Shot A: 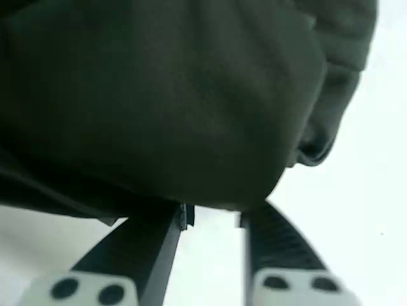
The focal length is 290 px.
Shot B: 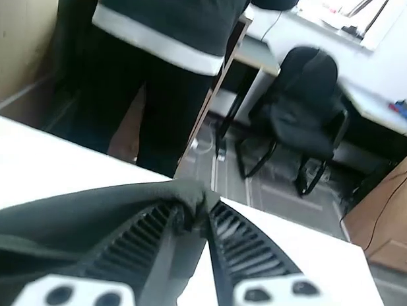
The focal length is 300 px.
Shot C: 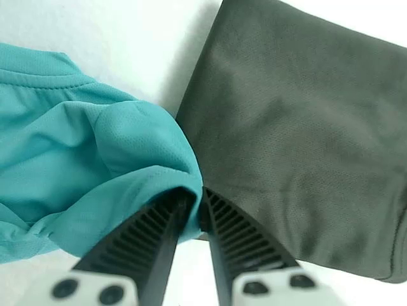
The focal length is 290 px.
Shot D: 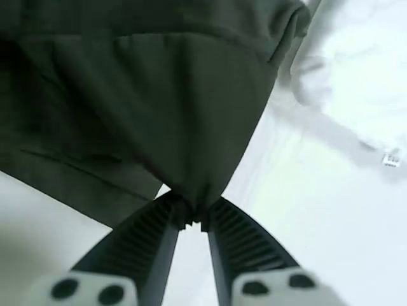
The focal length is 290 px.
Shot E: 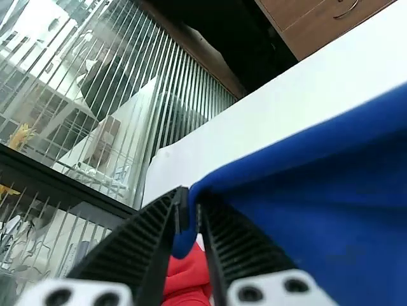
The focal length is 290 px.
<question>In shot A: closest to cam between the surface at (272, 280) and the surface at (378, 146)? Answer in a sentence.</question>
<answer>Pretty sure it's the surface at (272, 280).</answer>
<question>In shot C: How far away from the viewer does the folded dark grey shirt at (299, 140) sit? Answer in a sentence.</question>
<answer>The depth is 0.175 m.</answer>
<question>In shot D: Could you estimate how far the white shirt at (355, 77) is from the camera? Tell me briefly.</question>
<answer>Maybe 0.186 m.</answer>
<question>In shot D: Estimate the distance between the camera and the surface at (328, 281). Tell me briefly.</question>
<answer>0.231 m.</answer>
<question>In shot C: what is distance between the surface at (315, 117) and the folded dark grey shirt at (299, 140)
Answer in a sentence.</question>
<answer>My estimate is 0.018 m.</answer>
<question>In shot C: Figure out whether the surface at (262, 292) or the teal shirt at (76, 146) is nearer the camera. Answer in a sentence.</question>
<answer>That's the surface at (262, 292).</answer>
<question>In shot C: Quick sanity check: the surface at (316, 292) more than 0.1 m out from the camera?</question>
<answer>No.</answer>
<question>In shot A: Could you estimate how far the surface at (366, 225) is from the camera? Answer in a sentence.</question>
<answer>Its depth is about 0.129 m.</answer>
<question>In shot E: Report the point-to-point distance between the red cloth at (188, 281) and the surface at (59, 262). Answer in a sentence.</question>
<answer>My estimate is 0.324 m.</answer>
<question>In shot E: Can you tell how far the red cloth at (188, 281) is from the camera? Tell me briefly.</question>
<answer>Around 0.401 m.</answer>
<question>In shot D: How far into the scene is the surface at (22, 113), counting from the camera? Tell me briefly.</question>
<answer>Depth: 0.175 m.</answer>
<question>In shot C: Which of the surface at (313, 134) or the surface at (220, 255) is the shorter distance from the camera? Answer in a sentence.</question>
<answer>Pretty sure it's the surface at (220, 255).</answer>
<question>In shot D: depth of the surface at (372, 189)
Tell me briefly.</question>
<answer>Roughly 0.226 m.</answer>
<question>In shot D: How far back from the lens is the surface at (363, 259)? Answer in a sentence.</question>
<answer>The surface at (363, 259) sits about 0.234 m away.</answer>
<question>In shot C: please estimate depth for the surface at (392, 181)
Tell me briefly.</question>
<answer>Maybe 0.187 m.</answer>
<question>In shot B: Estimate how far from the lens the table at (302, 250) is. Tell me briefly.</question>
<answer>Depth: 0.563 m.</answer>
